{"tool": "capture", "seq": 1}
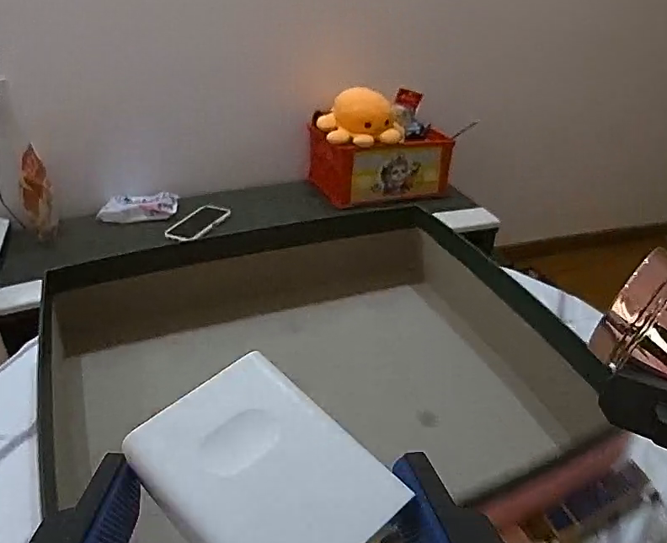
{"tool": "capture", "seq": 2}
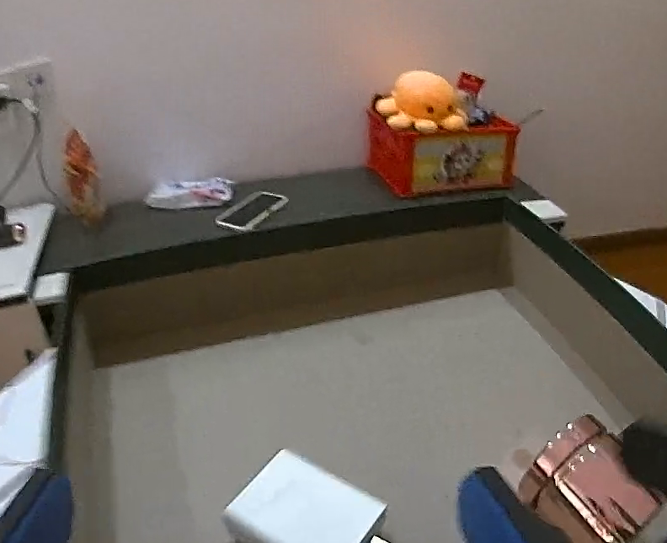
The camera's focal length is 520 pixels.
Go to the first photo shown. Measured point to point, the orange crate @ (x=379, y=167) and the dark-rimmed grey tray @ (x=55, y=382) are 1.08 metres apart.
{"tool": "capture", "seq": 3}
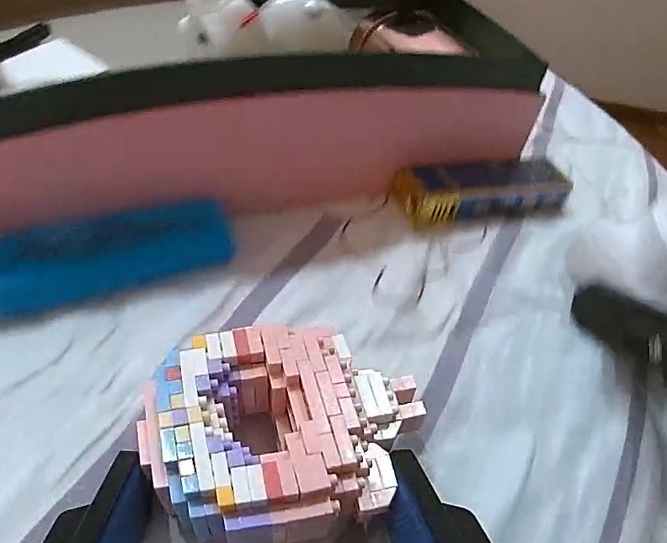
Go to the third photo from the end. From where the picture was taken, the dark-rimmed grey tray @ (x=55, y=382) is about 0.23 metres away.
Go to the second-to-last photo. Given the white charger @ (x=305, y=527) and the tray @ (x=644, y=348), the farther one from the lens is the tray.
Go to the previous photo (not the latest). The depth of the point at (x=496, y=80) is 1.34 metres.
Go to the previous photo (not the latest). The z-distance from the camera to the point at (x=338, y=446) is 0.23 metres.
